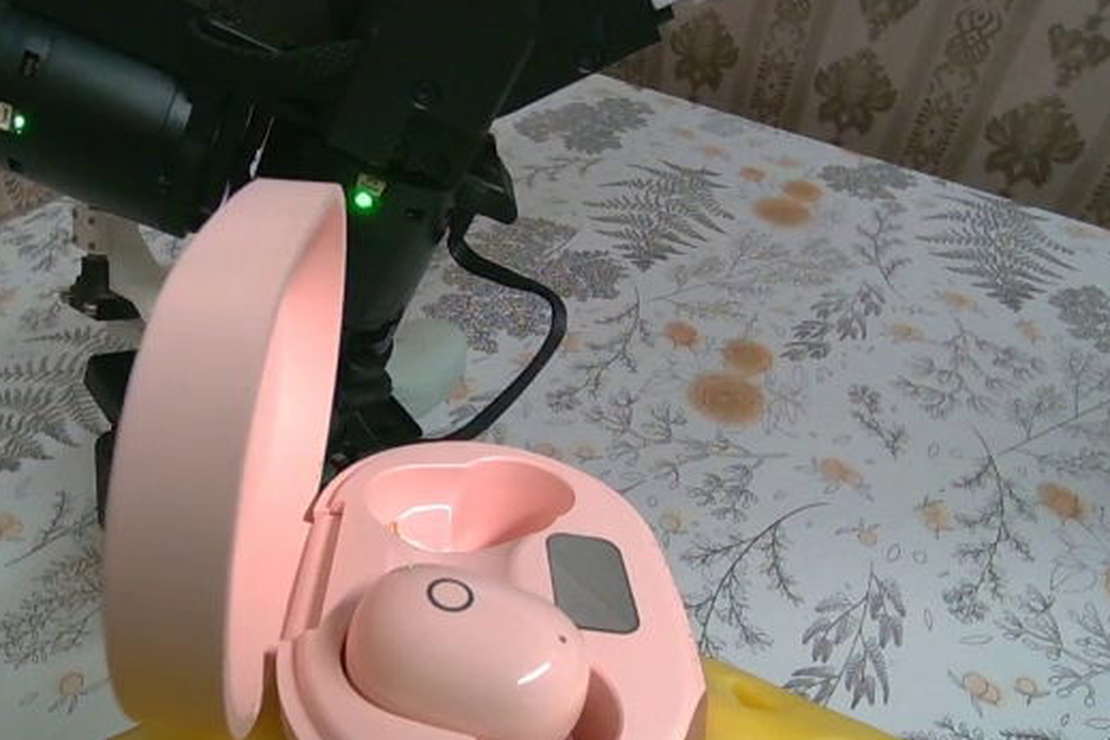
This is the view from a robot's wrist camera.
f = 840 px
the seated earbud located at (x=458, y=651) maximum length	0.020 m
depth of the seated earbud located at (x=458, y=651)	0.067 m
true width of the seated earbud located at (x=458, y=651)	0.013 m
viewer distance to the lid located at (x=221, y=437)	0.050 m
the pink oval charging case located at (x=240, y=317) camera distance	0.056 m
